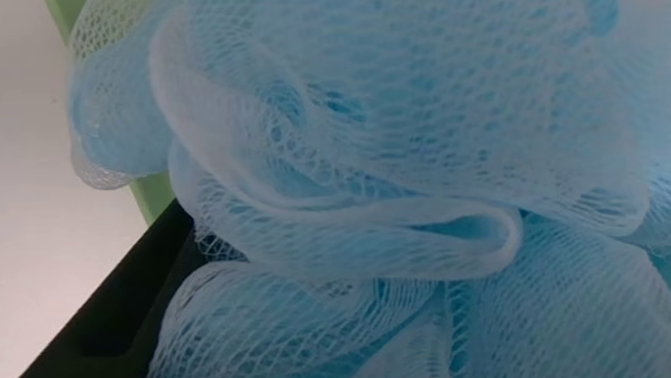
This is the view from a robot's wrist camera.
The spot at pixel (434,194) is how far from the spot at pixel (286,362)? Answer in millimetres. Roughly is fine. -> 29
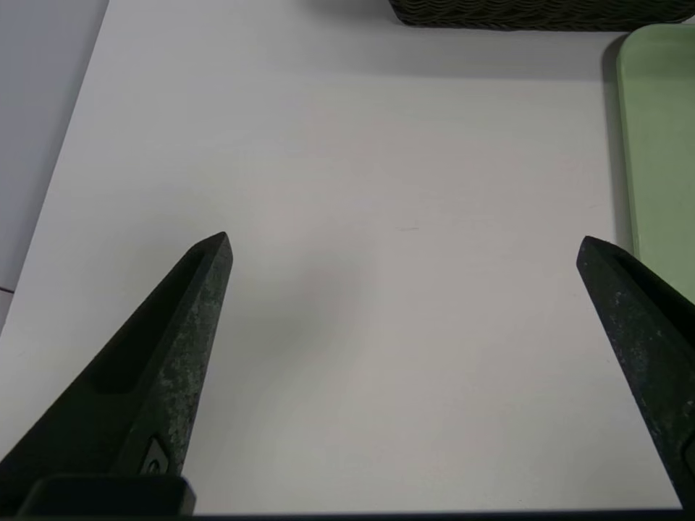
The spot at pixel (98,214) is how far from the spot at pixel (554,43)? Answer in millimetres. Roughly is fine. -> 377
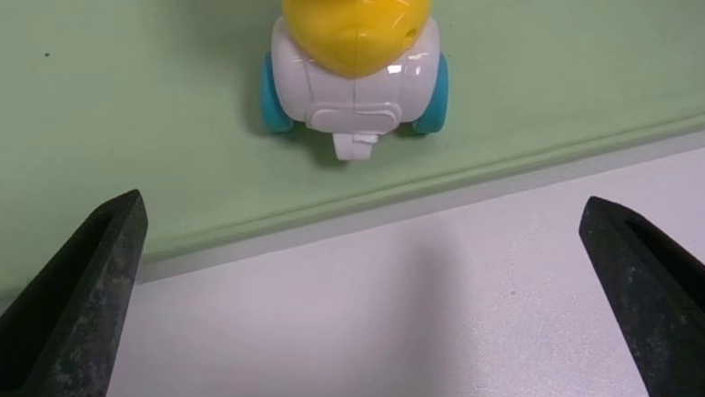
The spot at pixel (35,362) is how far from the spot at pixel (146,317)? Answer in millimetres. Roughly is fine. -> 101
